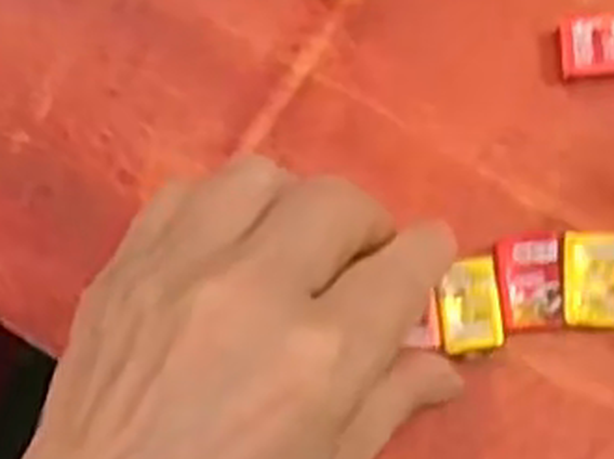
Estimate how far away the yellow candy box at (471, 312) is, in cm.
30.1
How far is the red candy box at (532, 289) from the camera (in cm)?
30.1
